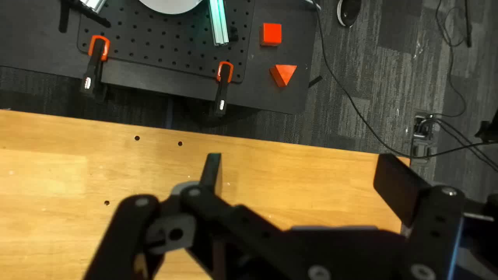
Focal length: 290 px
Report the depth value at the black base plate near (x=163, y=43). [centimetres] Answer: Approximately 53.0 centimetres.
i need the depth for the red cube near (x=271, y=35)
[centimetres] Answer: Maybe 57.1 centimetres.
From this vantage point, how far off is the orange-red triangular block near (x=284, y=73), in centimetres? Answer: It's 56.7 centimetres away.
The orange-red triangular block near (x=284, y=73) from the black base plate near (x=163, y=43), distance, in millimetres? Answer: Approximately 236 millimetres.
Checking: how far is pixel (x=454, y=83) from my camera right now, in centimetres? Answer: Its depth is about 166.5 centimetres.
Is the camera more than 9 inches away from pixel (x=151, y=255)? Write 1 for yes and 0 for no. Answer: 0
